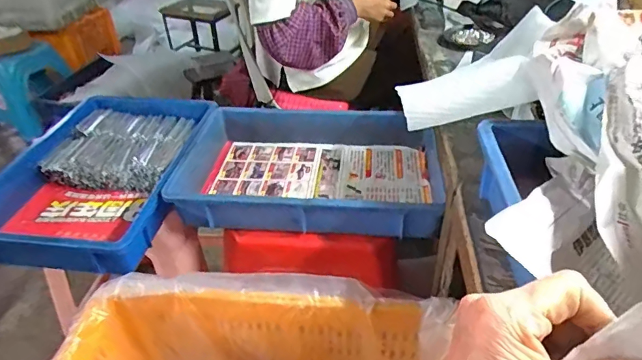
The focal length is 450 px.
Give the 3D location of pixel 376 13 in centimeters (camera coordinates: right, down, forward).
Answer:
(13.0, -39.1, 105.0)

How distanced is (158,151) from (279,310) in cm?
44.1

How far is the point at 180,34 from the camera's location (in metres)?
2.126

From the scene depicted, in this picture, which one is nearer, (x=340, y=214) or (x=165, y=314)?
(x=165, y=314)

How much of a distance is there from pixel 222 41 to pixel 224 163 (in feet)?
4.672

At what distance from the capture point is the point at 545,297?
0.684ft

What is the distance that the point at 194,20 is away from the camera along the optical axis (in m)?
2.125

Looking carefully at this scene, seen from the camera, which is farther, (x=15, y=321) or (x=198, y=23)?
(x=198, y=23)

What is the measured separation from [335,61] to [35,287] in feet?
3.260

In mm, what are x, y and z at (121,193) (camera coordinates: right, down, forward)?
(-353, 25, 793)

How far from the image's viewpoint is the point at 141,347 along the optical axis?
642 mm

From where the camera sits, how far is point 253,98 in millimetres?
1168

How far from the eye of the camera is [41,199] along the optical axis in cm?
76.3

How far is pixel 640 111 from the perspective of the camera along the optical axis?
1.124 feet

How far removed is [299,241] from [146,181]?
31.0cm

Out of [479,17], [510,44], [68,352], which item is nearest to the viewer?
[68,352]

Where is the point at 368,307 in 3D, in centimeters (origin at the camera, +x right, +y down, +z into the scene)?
(5.6, 15.2, 53.4)

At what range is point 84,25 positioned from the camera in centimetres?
187.7

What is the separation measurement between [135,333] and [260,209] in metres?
0.241

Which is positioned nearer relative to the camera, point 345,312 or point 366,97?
point 345,312

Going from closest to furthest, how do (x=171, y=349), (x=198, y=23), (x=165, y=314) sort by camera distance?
(x=165, y=314) → (x=171, y=349) → (x=198, y=23)

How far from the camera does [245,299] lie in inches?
21.47

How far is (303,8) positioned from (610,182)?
773 mm
